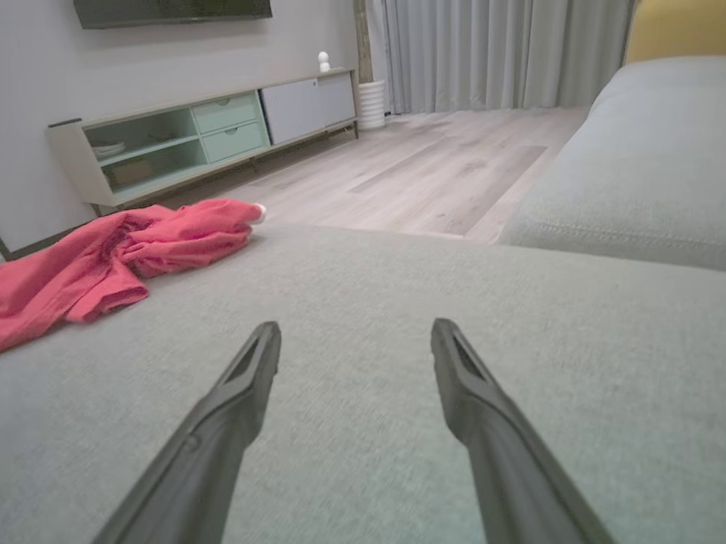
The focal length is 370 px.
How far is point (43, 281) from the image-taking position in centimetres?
34.6

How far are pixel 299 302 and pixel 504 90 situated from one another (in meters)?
3.67

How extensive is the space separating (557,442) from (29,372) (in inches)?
14.65

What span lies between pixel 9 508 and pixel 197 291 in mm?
204

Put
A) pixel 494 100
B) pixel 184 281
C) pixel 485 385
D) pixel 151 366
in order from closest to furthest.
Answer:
pixel 485 385, pixel 151 366, pixel 184 281, pixel 494 100

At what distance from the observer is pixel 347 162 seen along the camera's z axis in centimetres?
243.1

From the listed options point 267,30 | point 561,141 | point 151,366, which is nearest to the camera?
point 151,366

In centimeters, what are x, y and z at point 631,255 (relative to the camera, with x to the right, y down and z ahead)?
(30.3, -1.8, 42.8)

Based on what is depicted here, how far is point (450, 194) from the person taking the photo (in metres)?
1.64

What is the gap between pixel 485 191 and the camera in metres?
1.61

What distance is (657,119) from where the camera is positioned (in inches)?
29.53

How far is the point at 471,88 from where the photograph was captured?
3.53 meters

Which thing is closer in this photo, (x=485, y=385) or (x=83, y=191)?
(x=485, y=385)

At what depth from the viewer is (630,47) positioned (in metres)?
2.20

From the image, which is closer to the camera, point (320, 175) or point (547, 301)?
point (547, 301)

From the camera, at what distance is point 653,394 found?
6.85 inches

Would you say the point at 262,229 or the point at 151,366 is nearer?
the point at 151,366

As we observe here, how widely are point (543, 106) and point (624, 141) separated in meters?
3.03

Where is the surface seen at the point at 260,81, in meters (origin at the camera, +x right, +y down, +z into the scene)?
(-0.722, -1.338, 2.695)

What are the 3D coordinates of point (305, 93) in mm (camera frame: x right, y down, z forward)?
(-382, -1186, 2564)

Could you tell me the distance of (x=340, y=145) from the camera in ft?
9.77

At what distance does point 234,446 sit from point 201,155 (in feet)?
7.48

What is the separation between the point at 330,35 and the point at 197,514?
3696mm
